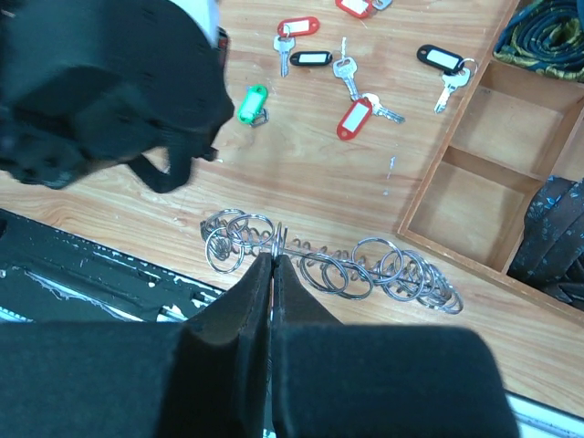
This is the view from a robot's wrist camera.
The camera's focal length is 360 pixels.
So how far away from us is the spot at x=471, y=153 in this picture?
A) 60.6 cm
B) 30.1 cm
B
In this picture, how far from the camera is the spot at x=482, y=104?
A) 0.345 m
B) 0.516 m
A
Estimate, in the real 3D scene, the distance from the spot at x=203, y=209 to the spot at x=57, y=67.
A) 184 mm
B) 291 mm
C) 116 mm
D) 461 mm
B
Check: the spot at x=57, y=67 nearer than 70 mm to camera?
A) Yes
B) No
B
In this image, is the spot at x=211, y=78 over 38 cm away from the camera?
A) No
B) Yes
A
